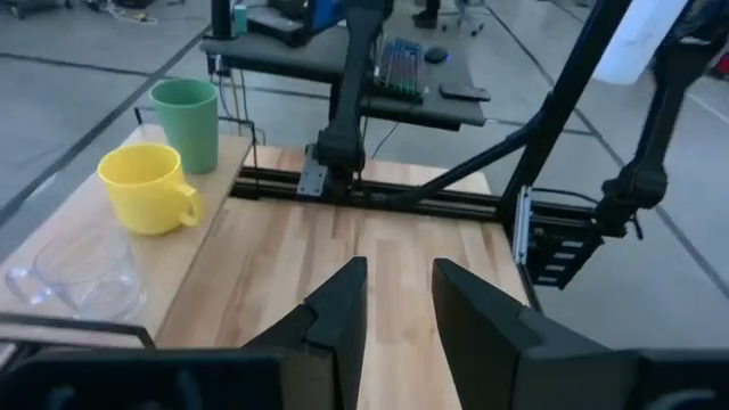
Query: Where in the image can you see a yellow mug?
Result: column 144, row 187
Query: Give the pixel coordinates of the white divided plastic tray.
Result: Not visible
Query: What depth would a depth sensor at the camera report for the green cup at column 187, row 123 in centimeters?
Result: 50.3 centimetres
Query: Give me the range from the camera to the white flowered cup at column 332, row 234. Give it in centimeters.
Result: No white flowered cup in this image
